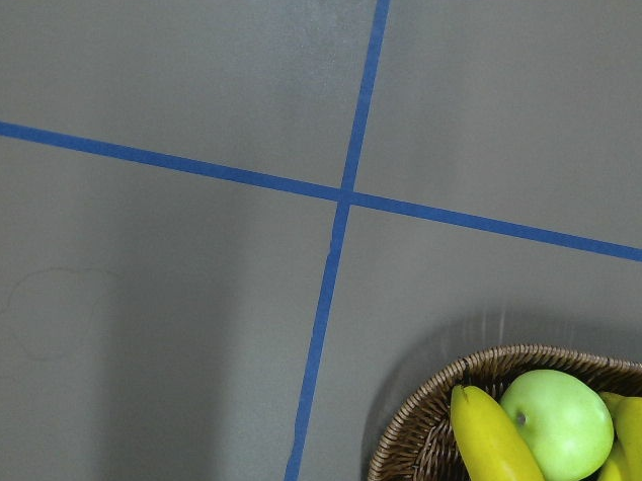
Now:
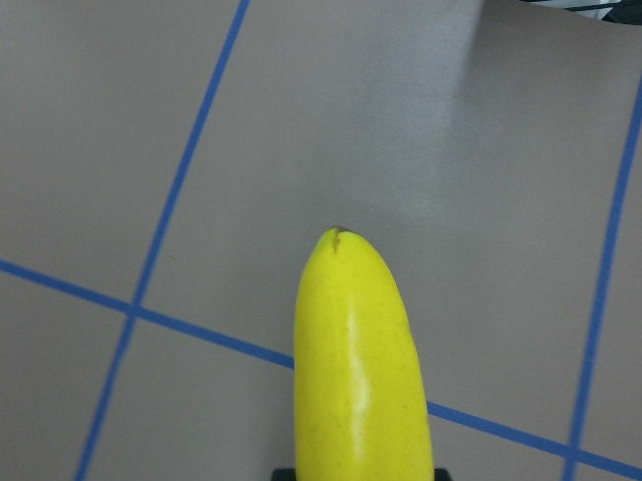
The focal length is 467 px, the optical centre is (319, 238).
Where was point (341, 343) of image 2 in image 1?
moved
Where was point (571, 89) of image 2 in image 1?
out of view
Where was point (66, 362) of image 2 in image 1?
out of view
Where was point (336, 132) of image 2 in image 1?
out of view
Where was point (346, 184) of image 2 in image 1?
out of view
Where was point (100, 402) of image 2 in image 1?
out of view
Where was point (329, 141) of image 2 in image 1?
out of view
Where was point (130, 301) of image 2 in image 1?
out of view
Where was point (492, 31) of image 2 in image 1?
out of view
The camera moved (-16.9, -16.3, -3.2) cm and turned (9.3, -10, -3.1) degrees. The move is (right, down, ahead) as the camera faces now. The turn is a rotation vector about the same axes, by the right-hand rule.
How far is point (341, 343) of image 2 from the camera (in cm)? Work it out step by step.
In image 1: it moved, so can't triangulate
Depth: about 14.2 cm
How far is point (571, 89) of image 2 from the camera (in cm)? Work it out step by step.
In image 1: out of view, so can't triangulate
Depth: about 44.1 cm
